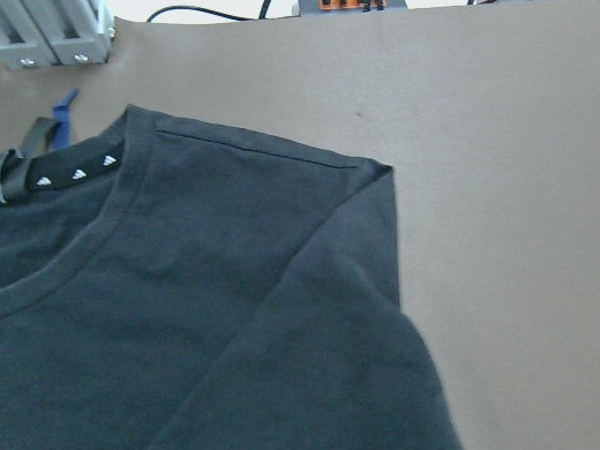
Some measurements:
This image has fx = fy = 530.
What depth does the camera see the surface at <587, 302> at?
About 301 mm.
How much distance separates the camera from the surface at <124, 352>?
About 288 mm.
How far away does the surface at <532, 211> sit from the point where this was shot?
About 320 mm.
